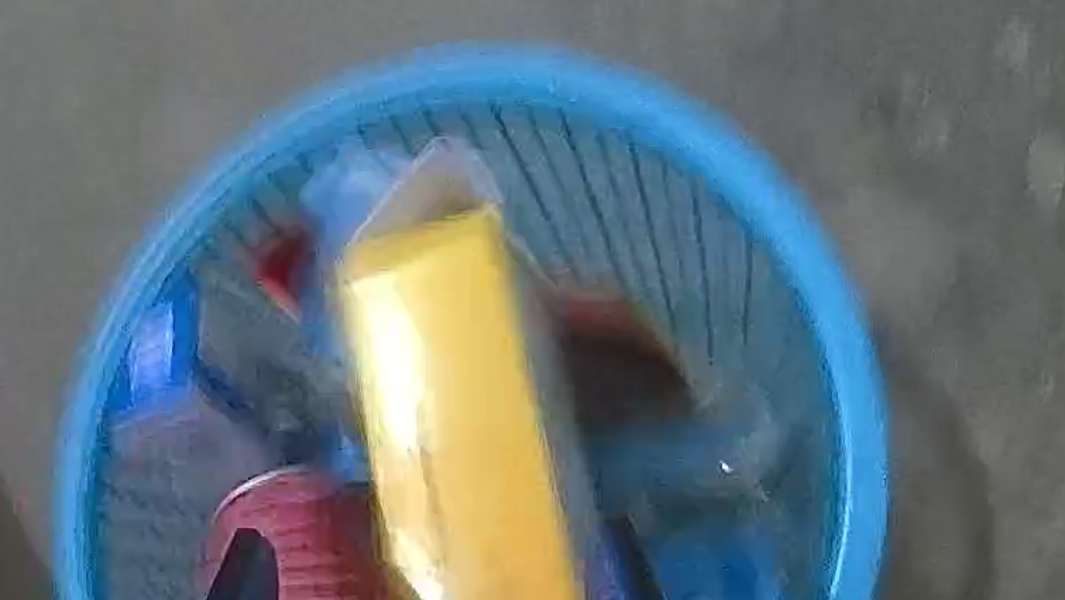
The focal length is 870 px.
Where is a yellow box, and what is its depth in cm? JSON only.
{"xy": [478, 521], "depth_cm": 13.0}
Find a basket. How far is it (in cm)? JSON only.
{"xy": [851, 397], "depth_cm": 17.7}
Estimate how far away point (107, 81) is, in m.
0.684
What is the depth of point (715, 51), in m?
0.456
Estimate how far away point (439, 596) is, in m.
0.128
